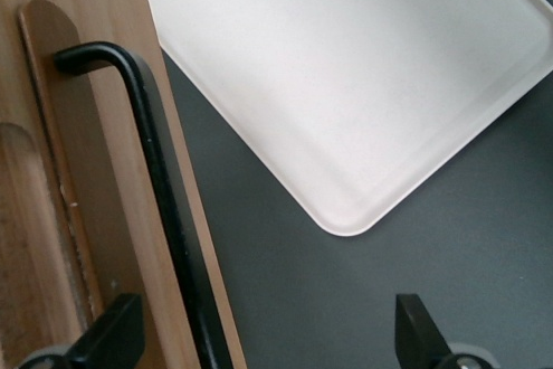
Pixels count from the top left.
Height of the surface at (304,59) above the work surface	0mm.
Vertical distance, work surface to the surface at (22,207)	288mm.
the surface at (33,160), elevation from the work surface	284mm.
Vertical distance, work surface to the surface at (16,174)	287mm.
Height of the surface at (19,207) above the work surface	289mm.
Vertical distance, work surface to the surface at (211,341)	270mm.
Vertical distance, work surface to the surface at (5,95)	293mm.
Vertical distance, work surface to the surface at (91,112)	257mm.
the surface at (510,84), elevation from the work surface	0mm.
